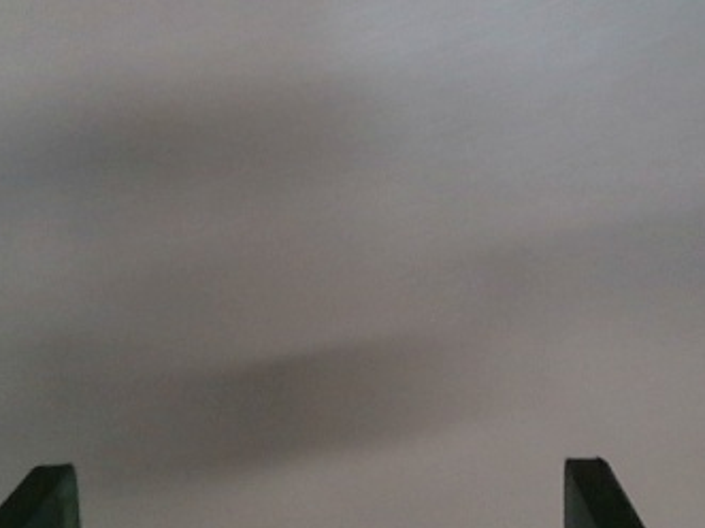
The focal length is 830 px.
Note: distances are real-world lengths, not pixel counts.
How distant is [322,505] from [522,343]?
0.274 feet

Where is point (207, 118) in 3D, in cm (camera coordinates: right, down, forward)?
(-4.2, -4.3, 23.9)

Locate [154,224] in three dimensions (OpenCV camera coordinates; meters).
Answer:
(-0.058, -0.012, 0.245)

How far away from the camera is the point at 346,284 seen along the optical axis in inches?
10.14

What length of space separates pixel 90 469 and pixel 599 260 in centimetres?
17.1

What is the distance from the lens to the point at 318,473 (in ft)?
0.90

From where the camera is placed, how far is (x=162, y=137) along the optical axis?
0.24 m

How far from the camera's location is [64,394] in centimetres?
25.5

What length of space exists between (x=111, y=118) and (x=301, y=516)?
14.0cm

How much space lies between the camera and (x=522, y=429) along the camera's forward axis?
277 mm

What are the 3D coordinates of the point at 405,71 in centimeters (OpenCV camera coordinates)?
(1.6, -5.7, 24.1)

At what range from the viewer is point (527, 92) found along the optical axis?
24.7 centimetres

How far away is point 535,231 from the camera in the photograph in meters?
0.26

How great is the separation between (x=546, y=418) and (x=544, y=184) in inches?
3.09

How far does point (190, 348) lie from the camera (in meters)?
0.26

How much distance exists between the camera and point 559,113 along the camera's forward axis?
0.25 m

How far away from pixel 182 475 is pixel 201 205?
0.09 meters

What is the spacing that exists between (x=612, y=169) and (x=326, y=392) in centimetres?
11.4
